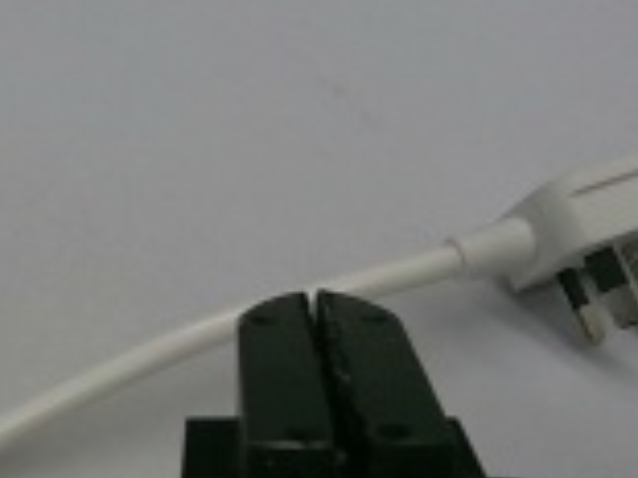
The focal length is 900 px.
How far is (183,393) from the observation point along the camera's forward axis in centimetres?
19.5

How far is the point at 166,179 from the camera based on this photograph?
24.4 cm

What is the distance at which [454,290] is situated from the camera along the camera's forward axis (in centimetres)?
21.7

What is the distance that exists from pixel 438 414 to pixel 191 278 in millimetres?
145

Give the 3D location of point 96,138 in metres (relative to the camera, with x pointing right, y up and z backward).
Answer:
(-0.064, 0.029, -0.256)

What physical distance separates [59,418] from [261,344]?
11.2cm

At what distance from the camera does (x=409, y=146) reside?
0.831 feet

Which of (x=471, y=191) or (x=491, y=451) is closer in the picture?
(x=491, y=451)

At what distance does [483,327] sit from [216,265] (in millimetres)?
66

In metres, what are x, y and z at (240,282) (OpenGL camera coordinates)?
(-0.020, -0.011, -0.219)

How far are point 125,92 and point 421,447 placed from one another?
0.22 m

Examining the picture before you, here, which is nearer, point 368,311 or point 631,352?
point 368,311

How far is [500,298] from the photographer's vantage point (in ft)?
0.71

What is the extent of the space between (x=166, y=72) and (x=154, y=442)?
132mm

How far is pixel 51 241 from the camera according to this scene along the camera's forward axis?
0.747 feet

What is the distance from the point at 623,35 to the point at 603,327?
118 millimetres

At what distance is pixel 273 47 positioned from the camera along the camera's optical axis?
0.29 metres

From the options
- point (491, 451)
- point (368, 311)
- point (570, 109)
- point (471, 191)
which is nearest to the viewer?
point (368, 311)

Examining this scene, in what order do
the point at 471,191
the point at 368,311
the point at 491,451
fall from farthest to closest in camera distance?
1. the point at 471,191
2. the point at 491,451
3. the point at 368,311

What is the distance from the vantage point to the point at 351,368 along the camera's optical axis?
8.7 centimetres

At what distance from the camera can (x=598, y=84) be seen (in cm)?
27.2

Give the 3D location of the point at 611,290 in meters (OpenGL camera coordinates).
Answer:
(0.062, -0.011, -0.198)
